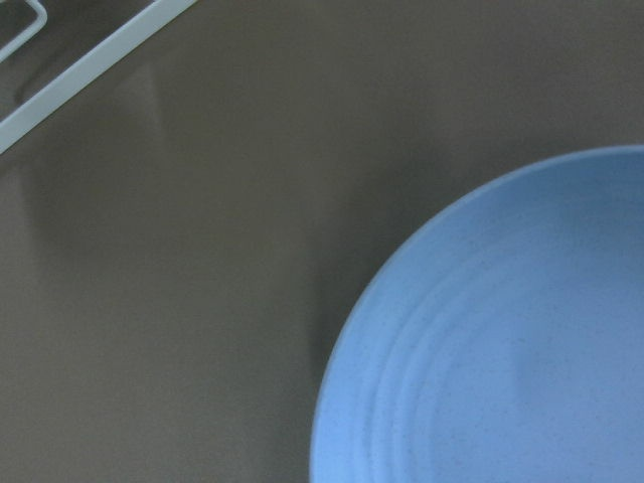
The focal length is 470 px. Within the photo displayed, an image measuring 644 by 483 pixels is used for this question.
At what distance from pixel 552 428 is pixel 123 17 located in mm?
248

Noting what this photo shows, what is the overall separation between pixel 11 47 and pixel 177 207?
0.105 meters

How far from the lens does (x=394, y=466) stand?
0.601 ft

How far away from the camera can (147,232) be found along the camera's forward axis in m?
0.202

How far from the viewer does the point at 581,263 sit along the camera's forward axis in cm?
18.3

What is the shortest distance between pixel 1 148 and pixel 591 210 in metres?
0.247

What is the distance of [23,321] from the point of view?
0.674 ft

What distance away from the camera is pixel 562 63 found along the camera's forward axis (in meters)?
0.190

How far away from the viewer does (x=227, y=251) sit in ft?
0.653

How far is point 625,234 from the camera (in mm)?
180

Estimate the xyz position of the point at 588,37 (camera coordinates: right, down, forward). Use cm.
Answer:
(10.8, -8.4, 19.0)

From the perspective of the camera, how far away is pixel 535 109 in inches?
7.50

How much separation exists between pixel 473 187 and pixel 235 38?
119 millimetres

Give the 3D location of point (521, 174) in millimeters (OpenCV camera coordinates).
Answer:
(71, -25, 167)

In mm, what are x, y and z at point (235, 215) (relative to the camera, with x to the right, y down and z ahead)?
(-37, -12, 199)

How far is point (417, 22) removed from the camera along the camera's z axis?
196 mm

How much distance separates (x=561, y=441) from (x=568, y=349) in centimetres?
3.6

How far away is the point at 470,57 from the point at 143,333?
0.180m
